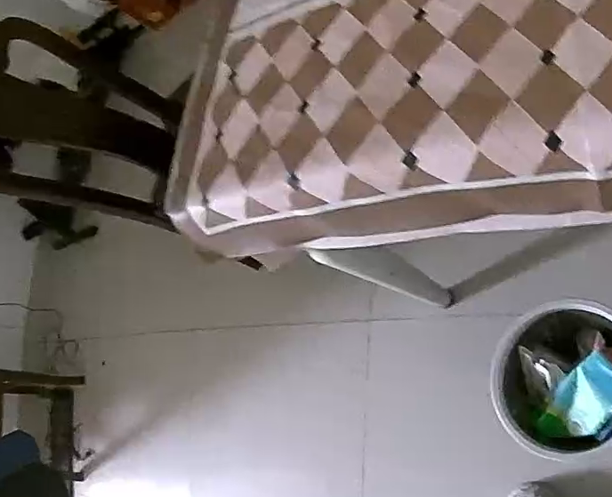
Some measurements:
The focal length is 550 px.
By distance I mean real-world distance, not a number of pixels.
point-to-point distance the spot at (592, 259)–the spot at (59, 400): 1.85 meters
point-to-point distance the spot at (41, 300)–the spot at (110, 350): 0.64 meters
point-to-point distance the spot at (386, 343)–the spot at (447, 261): 0.23 meters
